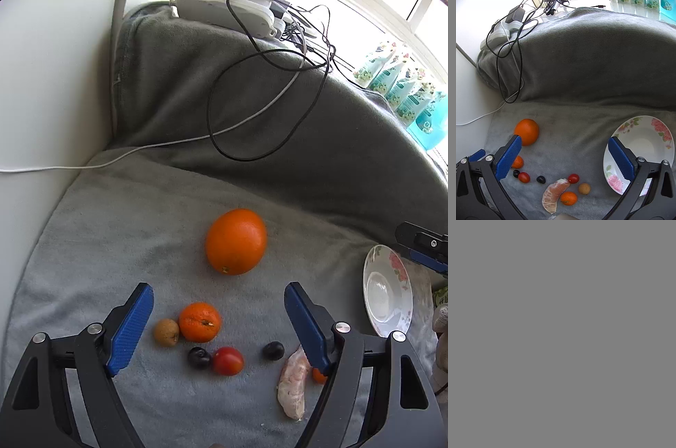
distance from the spot at (492, 46) to the grey blanket at (580, 135) is roughly 34.7 cm
distance from the spot at (596, 161) to the darker padded roll at (597, 59) is roughly 20.7 cm
distance from the large orange at (527, 131) to the spot at (597, 101) is roughly 20.1 cm
distance from the spot at (541, 45) to the spot at (508, 75) is roughly 17.3 cm
distance from the spot at (619, 29) to the spot at (603, 147) is roughly 22.8 cm
The range from the camera to the darker padded roll at (597, 59) is 16.2 cm.
